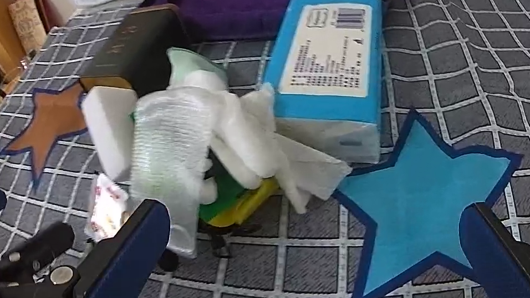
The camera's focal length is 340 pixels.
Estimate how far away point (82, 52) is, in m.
0.437
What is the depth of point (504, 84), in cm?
28.8
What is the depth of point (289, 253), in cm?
22.2
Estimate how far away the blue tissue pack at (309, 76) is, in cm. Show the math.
Physical span ~ 8.8 cm
Edges: (264, 76), (381, 78)
Apparent span = sqrt((381 - 264)**2 + (78 - 76)**2) = 117 px
Depth = focal length * physical span / apparent span = 340 * 8.8 / 117 = 25.6 cm
